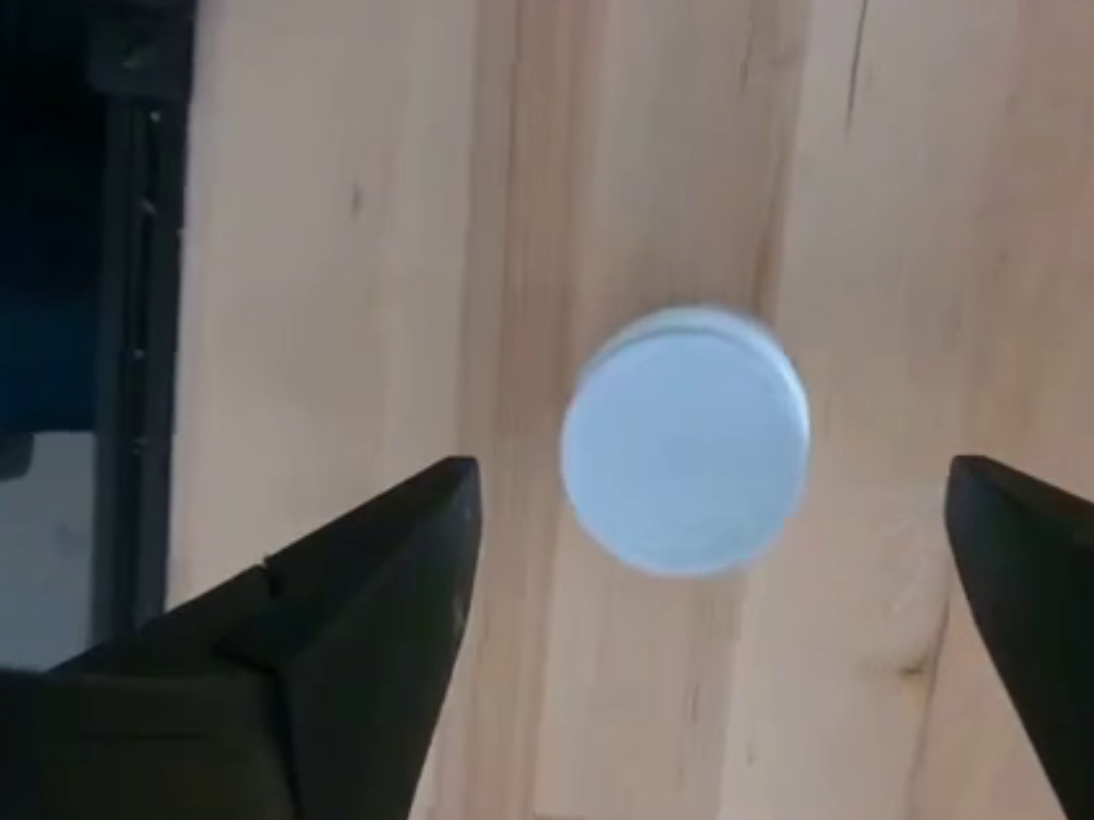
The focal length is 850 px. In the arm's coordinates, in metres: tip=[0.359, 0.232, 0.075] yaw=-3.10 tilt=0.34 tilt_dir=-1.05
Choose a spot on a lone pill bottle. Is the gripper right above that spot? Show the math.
Lone pill bottle: pixel (686, 443)
Where the gripper would land: (743, 485)
Offset right in the image ≈ -0.008 m
Offset up in the image ≈ 0.005 m
Image right, in the arm's axes = (cos(yaw), sin(yaw)) = (cos(-3.10), sin(-3.10)) = (-0.999, -0.042)
Image up, in the arm's axes = (-sin(yaw), cos(yaw)) = (0.042, -0.999)
Move = offset right × image right + offset up × image up = -0.008 × (-0.999, -0.042) + 0.005 × (0.042, -0.999) = (0.008, -0.005) m
New position = tip + move = (0.359, 0.232) + (0.008, -0.005) = (0.367, 0.227) m
Distance to move = √(0.008² + (-0.005)²) = 0.009 m
Lined up (within 0.02 m)? 0.009 < 0.02, so yes
